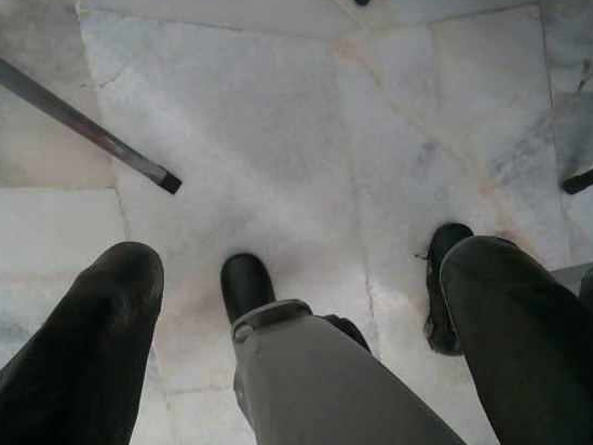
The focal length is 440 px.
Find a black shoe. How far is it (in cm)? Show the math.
Location: (244, 278)
Endpoints: (223, 292), (269, 277)
Size in pixels = √((269 - 223)² + (292 - 277)²) = 48 px
Actual size ≈ 6.4 cm
Distance = focal length × actual size / size in pixels = 440 × 6.4 / 48 = 58.7 cm
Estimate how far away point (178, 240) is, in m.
0.57
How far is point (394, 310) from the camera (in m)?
0.62
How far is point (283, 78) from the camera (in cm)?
56.5
